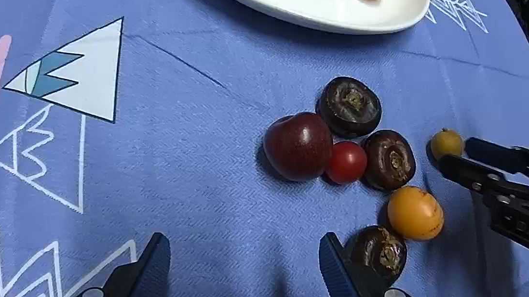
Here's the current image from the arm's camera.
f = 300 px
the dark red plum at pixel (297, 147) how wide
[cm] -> 4.0 cm.
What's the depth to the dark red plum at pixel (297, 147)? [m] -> 0.159 m.
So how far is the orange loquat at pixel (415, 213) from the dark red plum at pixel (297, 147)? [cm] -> 8.8 cm.
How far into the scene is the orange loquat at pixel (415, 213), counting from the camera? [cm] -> 16.1 cm.
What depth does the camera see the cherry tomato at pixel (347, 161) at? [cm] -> 17.2 cm.
